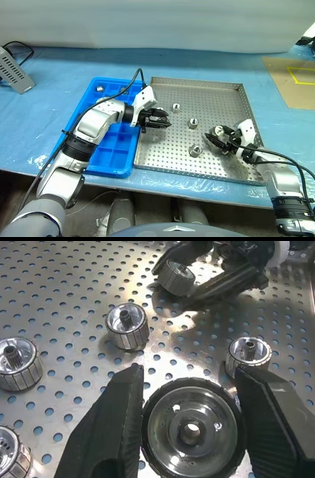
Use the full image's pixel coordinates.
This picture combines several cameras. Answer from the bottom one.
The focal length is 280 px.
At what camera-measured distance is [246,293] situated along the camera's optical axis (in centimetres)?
30.1

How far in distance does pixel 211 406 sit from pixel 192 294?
0.646ft

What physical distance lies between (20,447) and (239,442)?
0.457ft

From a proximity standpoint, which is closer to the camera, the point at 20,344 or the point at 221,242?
the point at 20,344

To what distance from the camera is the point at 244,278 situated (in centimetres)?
25.2

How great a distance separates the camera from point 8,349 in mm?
200

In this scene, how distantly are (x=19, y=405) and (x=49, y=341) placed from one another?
0.201ft

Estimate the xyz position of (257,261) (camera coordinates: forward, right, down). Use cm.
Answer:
(24.8, 9.1, -8.9)

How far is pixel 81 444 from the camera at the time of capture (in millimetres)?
67

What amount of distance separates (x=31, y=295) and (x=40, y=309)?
21 millimetres

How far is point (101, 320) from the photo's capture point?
259mm

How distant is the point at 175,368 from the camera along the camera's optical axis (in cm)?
23.3

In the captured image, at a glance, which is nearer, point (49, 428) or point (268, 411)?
point (268, 411)

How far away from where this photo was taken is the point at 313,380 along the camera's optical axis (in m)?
0.235

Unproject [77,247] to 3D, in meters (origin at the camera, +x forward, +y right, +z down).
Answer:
(0.327, -0.096, -0.134)

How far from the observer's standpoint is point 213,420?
0.093 m

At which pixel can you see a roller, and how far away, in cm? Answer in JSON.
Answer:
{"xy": [193, 432], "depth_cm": 9.1}

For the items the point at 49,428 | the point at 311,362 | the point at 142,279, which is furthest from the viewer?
the point at 142,279
